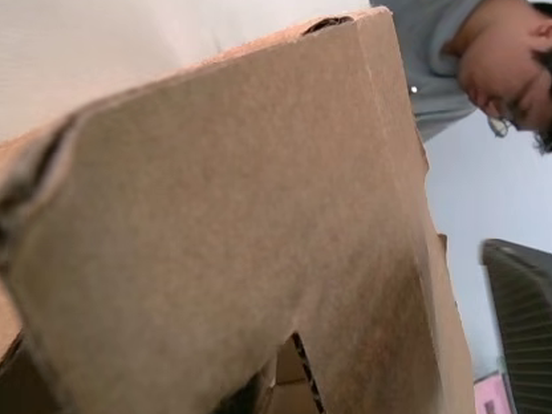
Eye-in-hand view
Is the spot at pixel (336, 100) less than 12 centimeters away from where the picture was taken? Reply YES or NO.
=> YES
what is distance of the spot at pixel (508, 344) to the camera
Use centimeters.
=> The depth is 7.2 centimeters.
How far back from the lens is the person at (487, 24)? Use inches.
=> About 33.3 inches from the camera.
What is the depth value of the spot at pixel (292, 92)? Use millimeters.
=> Roughly 59 millimeters.
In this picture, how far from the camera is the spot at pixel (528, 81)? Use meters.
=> 0.829 meters from the camera.
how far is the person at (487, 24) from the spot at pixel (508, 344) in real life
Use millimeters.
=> The distance is about 898 millimeters.
